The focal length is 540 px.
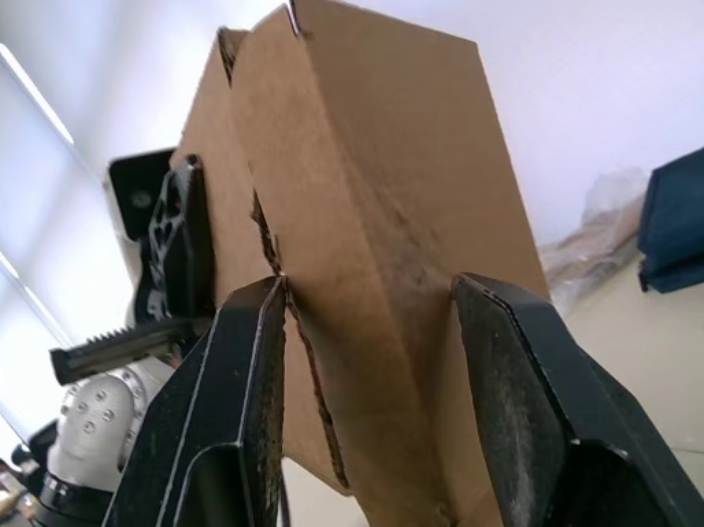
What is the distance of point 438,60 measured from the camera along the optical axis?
122mm

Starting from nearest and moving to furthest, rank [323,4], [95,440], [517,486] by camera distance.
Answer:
1. [517,486]
2. [323,4]
3. [95,440]

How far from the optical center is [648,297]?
1.670ft

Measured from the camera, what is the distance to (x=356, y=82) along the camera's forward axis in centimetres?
9.7

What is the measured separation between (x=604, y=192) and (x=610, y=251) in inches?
6.36

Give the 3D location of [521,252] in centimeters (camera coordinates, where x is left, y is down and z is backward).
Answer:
(-4.2, -0.3, -13.4)

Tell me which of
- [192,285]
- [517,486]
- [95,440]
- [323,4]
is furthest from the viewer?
[95,440]

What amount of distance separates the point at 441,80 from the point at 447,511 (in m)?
0.088

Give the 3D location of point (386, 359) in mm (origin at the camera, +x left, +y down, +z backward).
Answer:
(-6, 16, -92)

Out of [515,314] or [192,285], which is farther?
[192,285]

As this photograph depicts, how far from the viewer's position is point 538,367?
6.6 cm

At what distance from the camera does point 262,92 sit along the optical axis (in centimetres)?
10.2

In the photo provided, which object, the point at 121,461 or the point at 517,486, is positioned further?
the point at 121,461

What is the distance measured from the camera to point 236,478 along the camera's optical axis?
6.0 cm

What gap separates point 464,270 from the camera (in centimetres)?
10.7

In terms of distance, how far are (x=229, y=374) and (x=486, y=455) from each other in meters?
0.042

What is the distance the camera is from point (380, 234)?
0.091 metres

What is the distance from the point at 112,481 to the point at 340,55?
0.247 meters

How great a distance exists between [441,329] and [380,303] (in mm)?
14

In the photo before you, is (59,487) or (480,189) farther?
(59,487)

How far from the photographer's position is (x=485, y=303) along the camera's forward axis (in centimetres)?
8.1

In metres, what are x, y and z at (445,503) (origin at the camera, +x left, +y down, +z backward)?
(-0.016, 0.041, -0.091)
